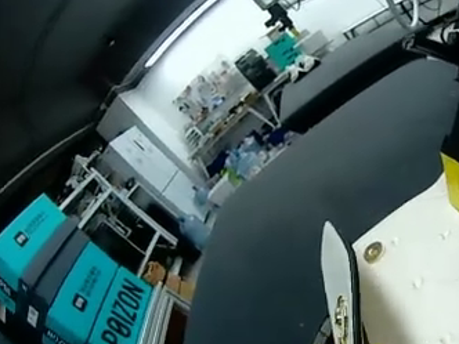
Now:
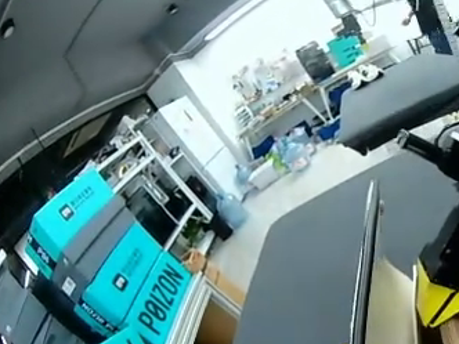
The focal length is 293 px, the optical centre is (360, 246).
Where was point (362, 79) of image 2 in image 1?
[300, 70]
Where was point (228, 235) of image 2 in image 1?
[197, 257]
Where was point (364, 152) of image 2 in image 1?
[306, 131]
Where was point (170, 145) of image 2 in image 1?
[125, 177]
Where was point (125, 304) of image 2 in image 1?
[87, 324]
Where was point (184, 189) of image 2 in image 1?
[145, 218]
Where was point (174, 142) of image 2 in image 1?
[129, 174]
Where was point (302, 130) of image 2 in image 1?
[252, 139]
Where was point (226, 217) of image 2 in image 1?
[191, 239]
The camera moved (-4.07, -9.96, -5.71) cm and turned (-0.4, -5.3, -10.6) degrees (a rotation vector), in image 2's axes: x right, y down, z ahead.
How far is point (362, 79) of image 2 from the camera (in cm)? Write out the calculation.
In image 1: (300, 70)
Lens distortion: too large to triangulate
Depth by eye: about 180.9 cm
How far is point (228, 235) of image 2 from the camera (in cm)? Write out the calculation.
In image 1: (197, 257)
Lens distortion: too large to triangulate
Depth by eye: about 357.4 cm
